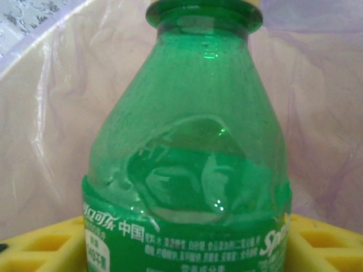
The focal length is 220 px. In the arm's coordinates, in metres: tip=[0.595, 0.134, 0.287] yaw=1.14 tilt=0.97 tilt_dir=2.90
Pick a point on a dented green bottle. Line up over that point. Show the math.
Dented green bottle: at (187, 164)
Spot straight below the gripper: (184, 219)
Offset right in the picture ≈ 0.012 m
Offset up in the picture ≈ 0.008 m
Picture right, in the arm's axes = (cos(yaw), sin(yaw)) = (cos(1.14), sin(1.14)) = (0.418, 0.909)
Picture up, in the arm's axes = (-sin(yaw), cos(yaw)) = (-0.909, 0.418)
Move = offset right * picture right + offset up * picture up = 0.012 * (0.418, 0.909) + 0.008 * (-0.909, 0.418) = (-0.002, 0.014) m
New position = tip + move = (0.595, 0.134) + (-0.002, 0.014) = (0.593, 0.148) m
Distance to move = sqrt((-0.002)^2 + 0.014^2) = 0.014 m
Lined up to begin with (within 0.02 m)? 0.014 < 0.02, so yes
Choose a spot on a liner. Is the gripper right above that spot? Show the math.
Liner: at (62, 113)
Spot straight below the gripper: (184, 219)
Offset right in the picture ≈ -0.074 m
Offset up in the picture ≈ 0.064 m
Picture right, in the arm's axes = (cos(yaw), sin(yaw)) = (cos(1.14), sin(1.14)) = (0.418, 0.909)
Picture up, in the arm's axes = (-sin(yaw), cos(yaw)) = (-0.909, 0.418)
Move = offset right * picture right + offset up * picture up = -0.074 * (0.418, 0.909) + 0.064 * (-0.909, 0.418) = (-0.089, -0.041) m
New position = tip + move = (0.595, 0.134) + (-0.089, -0.041) = (0.506, 0.093) m
Distance to move = sqrt((-0.089)^2 + (-0.041)^2) = 0.098 m
Lined up (within 0.02 m)? 0.098 >= 0.02, so no
